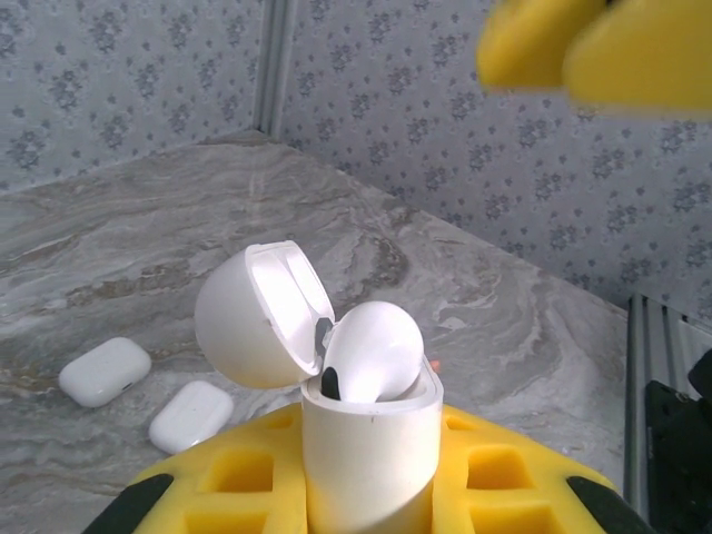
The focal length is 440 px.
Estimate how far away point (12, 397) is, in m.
0.318
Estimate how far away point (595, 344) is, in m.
0.547
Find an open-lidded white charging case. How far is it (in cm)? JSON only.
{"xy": [372, 453], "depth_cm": 5.8}
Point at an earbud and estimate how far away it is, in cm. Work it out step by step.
Pixel: (374, 350)
Opposite edges: (326, 352), (423, 352)
Size in pixels = 423 − 326 = 97 px
Physical size ≈ 1.5 cm
Distance from the camera = focal length × physical size / size in pixels = 440 × 1.5 / 97 = 6.8 cm
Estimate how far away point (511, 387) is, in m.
0.452
